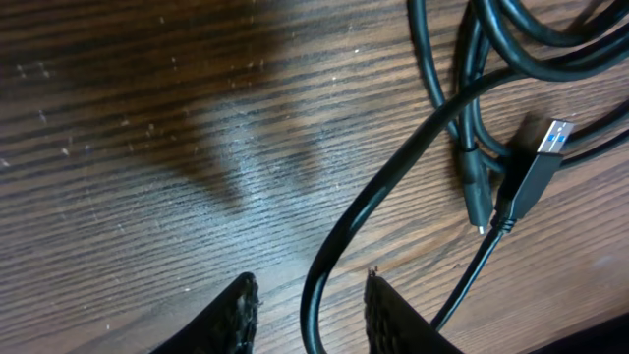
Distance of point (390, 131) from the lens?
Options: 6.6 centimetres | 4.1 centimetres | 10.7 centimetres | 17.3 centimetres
10.7 centimetres
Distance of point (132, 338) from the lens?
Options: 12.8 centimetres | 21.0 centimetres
12.8 centimetres
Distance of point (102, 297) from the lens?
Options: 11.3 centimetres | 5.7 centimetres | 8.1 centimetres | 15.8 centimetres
11.3 centimetres
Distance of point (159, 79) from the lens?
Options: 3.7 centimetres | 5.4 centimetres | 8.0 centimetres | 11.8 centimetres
8.0 centimetres
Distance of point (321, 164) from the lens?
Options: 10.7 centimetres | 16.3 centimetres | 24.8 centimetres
10.7 centimetres
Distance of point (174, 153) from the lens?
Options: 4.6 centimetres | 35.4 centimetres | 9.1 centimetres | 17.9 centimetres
9.1 centimetres
